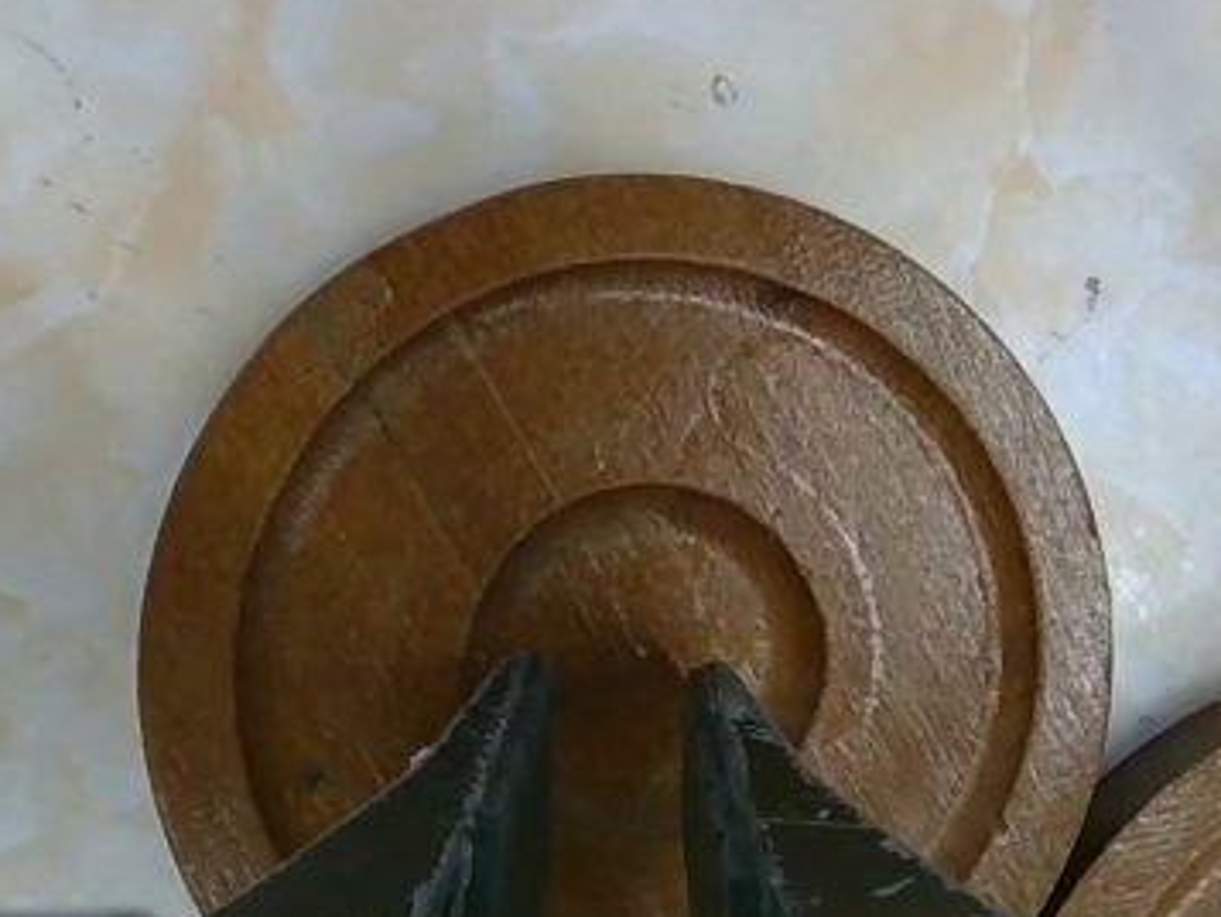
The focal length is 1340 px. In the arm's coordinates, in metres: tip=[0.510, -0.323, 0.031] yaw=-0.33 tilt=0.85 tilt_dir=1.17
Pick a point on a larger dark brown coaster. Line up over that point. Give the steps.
Larger dark brown coaster: at (641, 429)
Where the gripper would land: (616, 693)
Gap right in the image ≈ 0.003 m
Gap up in the image ≈ 0.029 m
Image right, in the arm's axes = (cos(yaw), sin(yaw)) = (cos(-0.33), sin(-0.33)) = (0.946, -0.324)
Image up, in the arm's axes = (-sin(yaw), cos(yaw)) = (0.324, 0.946)
Move = gap right × image right + gap up × image up = 0.003 × (0.946, -0.324) + 0.029 × (0.324, 0.946) = (0.012, 0.026) m
New position = tip + move = (0.510, -0.323) + (0.012, 0.026) = (0.522, -0.297) m
Distance to move = √(0.012² + 0.026²) = 0.029 m
Lined up before the move (within 0.02 m)? 0.029 ≥ 0.02, so no
